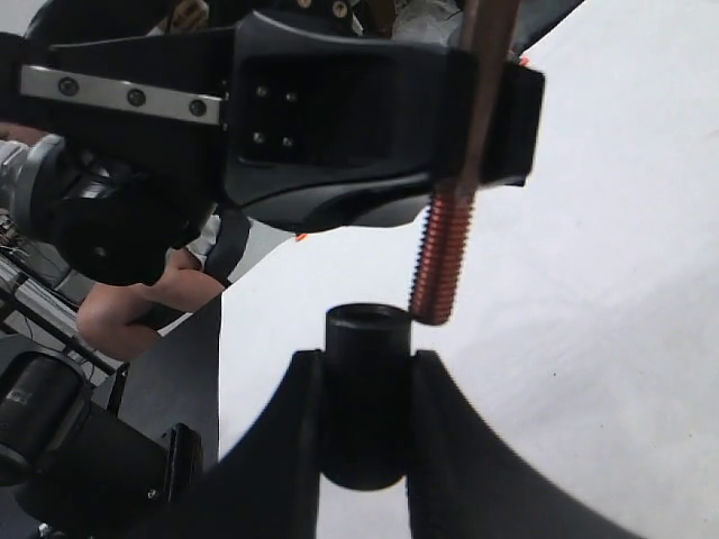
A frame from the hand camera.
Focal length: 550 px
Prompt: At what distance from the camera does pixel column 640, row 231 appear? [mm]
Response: 363 millimetres

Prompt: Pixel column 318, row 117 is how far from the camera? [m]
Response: 0.132 metres

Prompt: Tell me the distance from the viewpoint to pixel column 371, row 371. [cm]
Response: 10.8 centimetres

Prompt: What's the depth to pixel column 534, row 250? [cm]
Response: 41.2 centimetres

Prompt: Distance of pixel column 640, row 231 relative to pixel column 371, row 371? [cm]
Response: 31.6 centimetres

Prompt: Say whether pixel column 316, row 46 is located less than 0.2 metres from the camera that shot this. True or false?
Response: true

